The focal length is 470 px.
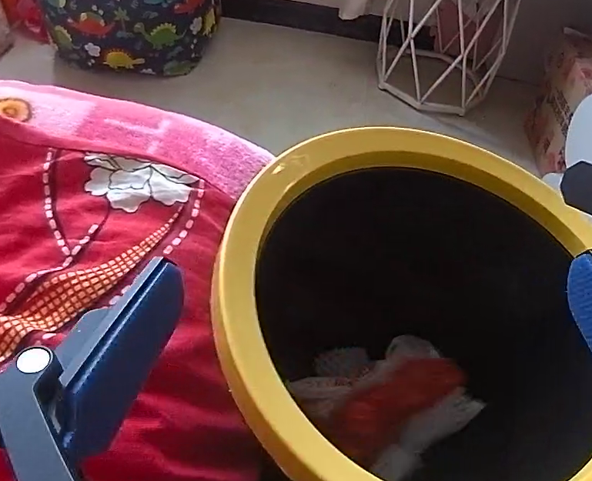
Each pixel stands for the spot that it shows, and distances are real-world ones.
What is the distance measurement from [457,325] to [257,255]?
23.5 cm

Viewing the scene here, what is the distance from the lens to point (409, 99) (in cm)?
123.2

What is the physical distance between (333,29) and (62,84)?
864 mm

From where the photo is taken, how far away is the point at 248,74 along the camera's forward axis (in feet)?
4.165

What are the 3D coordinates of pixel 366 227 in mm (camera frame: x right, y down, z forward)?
(50, -9, 334)

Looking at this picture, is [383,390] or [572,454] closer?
[572,454]

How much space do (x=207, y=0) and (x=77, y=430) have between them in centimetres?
131.1

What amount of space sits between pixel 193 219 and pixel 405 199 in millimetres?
148

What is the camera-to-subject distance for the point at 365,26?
136.5 centimetres

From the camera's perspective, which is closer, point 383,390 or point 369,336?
point 383,390

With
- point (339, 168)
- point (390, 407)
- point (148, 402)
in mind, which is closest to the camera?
point (148, 402)

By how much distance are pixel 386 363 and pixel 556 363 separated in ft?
0.456

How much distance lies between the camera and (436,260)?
0.370 metres

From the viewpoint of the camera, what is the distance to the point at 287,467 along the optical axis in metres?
0.173

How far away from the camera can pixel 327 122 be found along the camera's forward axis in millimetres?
1174

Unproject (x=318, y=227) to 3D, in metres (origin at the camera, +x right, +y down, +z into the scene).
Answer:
(0.014, -0.008, 0.304)

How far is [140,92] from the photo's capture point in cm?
117.0

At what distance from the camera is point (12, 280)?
0.241 meters

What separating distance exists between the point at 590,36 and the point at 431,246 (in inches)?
42.89

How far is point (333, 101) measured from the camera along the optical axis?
122.5cm

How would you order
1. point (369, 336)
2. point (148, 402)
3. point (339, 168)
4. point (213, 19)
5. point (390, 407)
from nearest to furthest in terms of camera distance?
point (148, 402)
point (339, 168)
point (390, 407)
point (369, 336)
point (213, 19)

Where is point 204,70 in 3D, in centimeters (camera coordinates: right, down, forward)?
(-26.7, -46.4, 125.6)

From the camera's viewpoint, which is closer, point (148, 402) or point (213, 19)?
point (148, 402)
